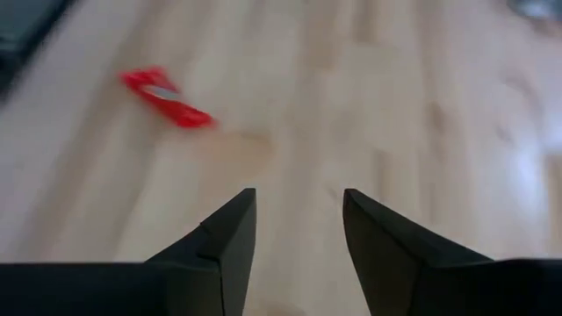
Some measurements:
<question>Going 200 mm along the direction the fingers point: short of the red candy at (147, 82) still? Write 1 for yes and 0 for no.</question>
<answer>0</answer>
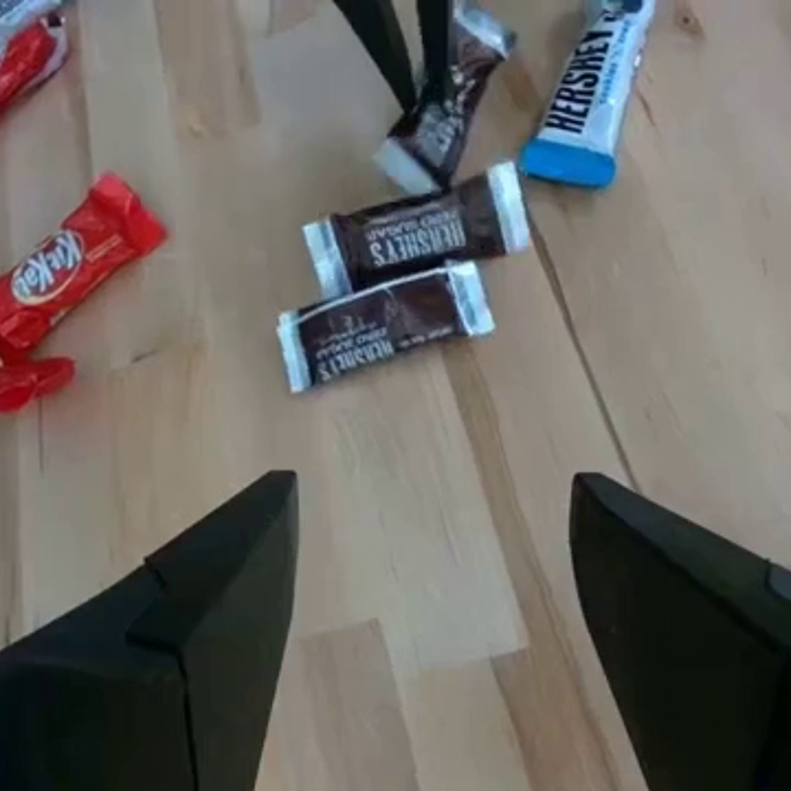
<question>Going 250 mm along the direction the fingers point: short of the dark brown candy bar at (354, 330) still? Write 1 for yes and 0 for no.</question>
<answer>0</answer>
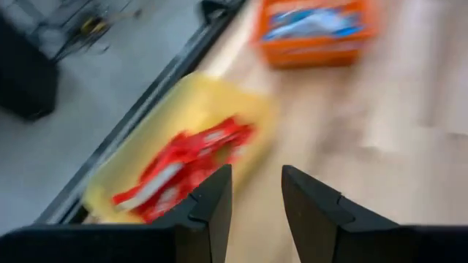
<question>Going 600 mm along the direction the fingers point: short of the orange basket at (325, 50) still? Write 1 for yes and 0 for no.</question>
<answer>0</answer>
